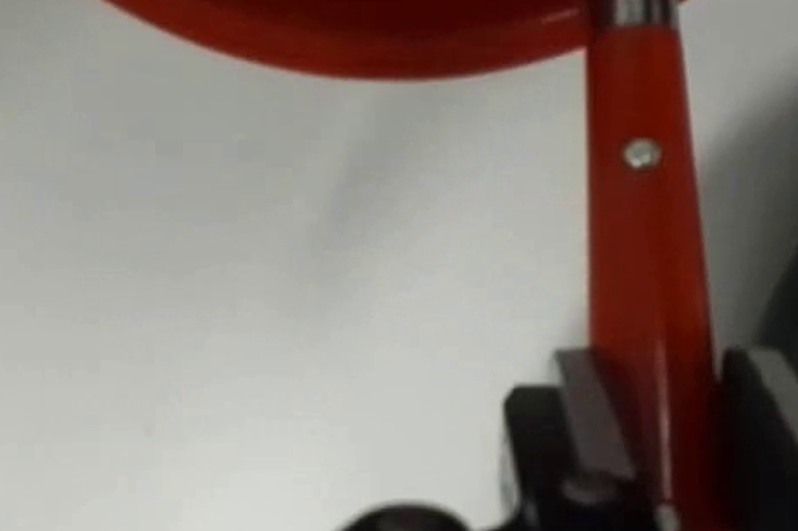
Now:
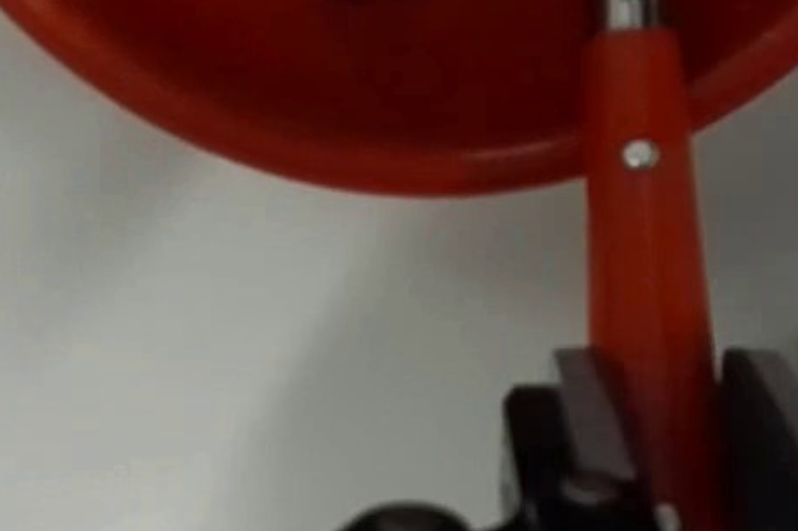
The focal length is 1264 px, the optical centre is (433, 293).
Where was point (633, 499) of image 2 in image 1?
on the gripper
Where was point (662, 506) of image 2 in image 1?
on the gripper
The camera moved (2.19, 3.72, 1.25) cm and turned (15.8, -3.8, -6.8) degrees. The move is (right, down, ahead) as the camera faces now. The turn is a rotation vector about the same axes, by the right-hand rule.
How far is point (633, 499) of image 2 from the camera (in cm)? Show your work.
In image 1: it moves with the camera, so can't triangulate
Depth by eye ≈ 12.9 cm
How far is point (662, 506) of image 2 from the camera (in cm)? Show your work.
In image 1: it moves with the camera, so can't triangulate
Depth by eye ≈ 15.9 cm
